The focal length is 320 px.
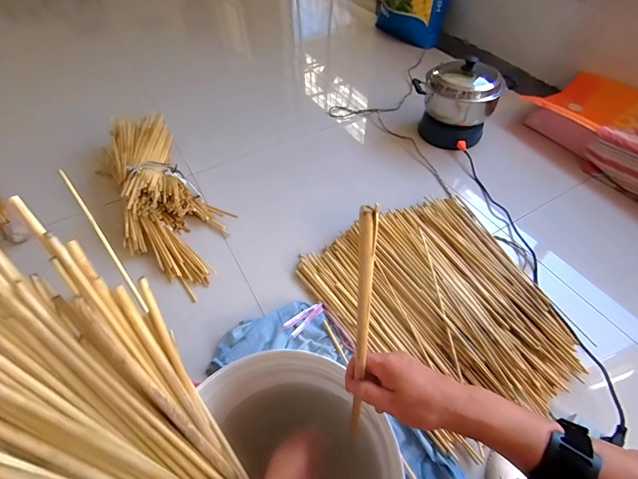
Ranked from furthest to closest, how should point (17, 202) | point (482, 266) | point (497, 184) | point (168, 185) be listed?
point (497, 184) > point (168, 185) > point (482, 266) > point (17, 202)

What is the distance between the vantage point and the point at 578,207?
138.7 cm

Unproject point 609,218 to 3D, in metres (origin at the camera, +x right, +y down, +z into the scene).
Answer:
(1.221, -0.085, 1.301)

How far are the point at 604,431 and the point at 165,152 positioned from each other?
153.8 cm

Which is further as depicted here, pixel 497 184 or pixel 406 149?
pixel 497 184

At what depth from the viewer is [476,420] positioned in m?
0.282

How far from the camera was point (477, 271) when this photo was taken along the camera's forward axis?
906 millimetres

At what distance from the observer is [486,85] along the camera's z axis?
1223 mm

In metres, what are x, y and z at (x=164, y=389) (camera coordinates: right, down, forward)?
(-0.175, 0.171, 0.371)

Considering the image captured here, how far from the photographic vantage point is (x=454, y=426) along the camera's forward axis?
0.289m

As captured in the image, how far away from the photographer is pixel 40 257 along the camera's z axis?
1.099 metres

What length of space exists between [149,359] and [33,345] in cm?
10.5

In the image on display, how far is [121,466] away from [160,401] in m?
0.070

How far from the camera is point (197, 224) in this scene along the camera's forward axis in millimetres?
1097

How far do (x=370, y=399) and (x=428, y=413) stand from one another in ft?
0.193

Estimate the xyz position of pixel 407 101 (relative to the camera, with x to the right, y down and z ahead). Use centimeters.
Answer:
(41.7, -64.5, 151.8)

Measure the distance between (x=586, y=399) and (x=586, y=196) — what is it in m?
0.930

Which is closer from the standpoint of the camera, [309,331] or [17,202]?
[17,202]

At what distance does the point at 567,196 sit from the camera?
1382 mm

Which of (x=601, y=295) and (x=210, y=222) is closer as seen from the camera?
(x=210, y=222)

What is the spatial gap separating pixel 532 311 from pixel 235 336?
0.785m

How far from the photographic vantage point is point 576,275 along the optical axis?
75.72 inches

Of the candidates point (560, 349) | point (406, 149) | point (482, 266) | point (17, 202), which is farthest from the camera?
point (406, 149)
